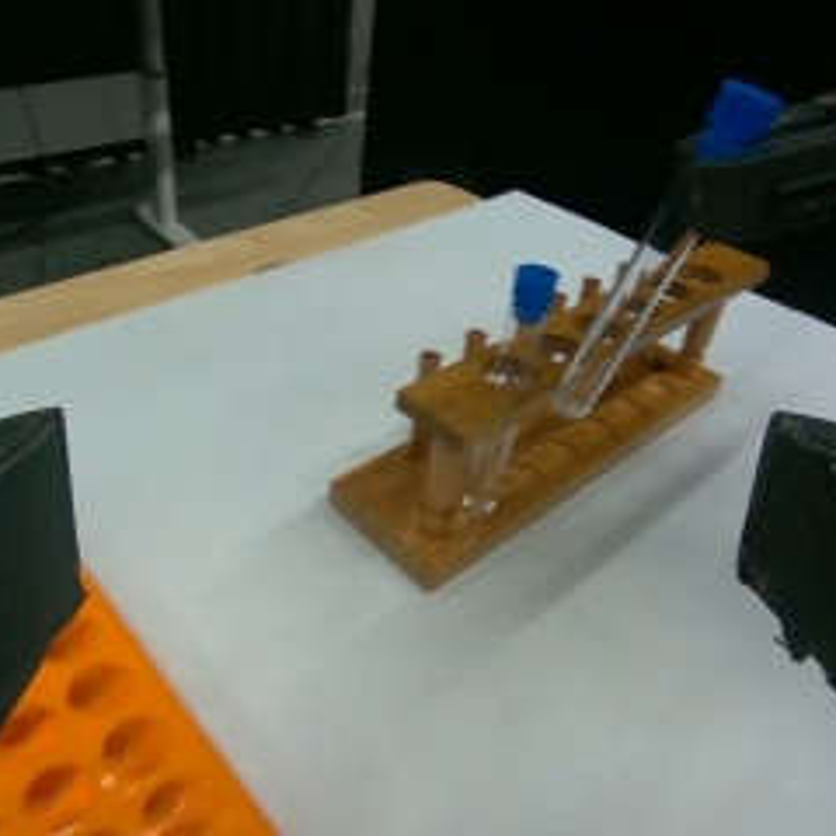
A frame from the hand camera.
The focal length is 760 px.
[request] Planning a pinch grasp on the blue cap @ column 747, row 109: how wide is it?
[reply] 14 mm
